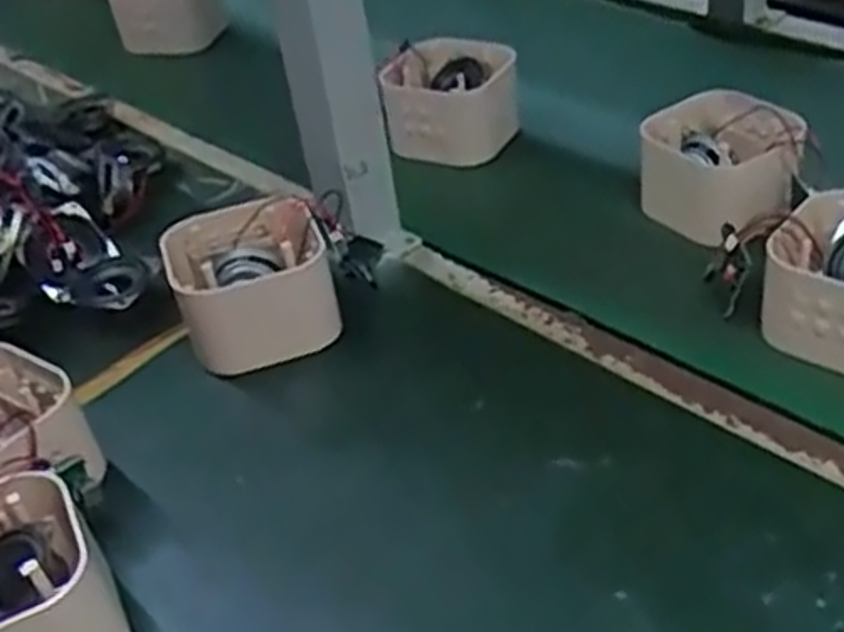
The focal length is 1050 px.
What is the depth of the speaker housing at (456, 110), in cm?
79.9
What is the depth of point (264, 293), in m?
0.583
